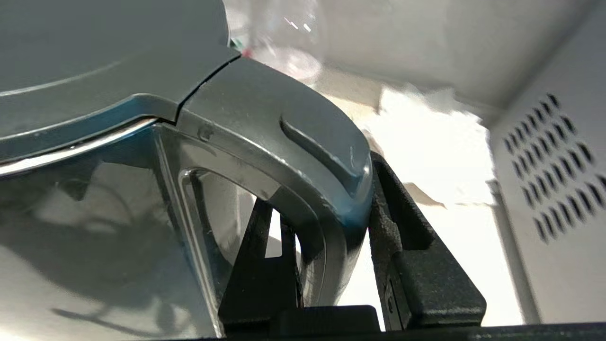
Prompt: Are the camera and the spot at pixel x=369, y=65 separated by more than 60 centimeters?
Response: no

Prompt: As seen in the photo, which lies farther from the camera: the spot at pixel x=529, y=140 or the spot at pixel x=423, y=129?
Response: the spot at pixel x=423, y=129

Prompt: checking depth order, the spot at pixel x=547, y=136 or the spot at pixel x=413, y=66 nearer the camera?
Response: the spot at pixel x=547, y=136

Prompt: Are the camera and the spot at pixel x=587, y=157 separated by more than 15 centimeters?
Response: yes

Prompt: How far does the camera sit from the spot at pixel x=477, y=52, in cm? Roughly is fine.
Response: 42 centimeters

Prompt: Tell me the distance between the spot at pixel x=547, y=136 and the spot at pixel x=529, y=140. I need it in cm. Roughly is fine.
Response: 2 centimeters

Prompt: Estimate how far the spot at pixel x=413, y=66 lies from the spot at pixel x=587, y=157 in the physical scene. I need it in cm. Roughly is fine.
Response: 25 centimeters

